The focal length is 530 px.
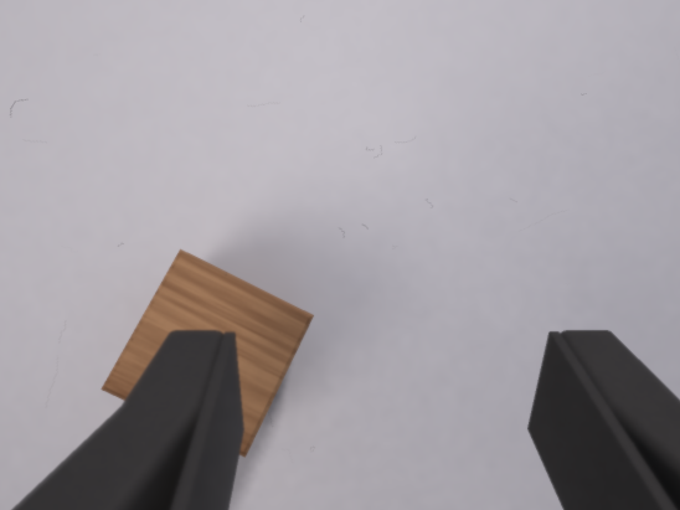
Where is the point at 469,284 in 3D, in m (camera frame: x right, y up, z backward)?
(0.037, -0.009, -0.154)

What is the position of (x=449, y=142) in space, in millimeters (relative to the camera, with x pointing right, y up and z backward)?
(33, 34, -160)

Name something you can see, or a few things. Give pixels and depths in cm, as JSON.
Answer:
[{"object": "cube", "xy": [221, 309], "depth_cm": 11.0}]

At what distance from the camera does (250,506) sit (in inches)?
5.30

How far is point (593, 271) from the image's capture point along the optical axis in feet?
0.528

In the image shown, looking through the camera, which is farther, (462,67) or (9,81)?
(462,67)

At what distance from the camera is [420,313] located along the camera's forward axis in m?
0.150

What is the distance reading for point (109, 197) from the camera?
0.140m

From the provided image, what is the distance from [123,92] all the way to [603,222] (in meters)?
0.147

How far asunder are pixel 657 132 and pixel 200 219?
0.147m

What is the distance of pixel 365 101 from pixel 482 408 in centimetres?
9.5

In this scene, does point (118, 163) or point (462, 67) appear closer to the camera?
point (118, 163)

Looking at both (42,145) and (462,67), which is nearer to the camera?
(42,145)

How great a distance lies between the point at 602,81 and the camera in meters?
0.172

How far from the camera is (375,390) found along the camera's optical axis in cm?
14.4

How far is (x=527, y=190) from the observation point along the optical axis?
161mm

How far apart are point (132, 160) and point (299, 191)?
46 mm

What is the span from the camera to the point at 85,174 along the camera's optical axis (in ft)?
0.460
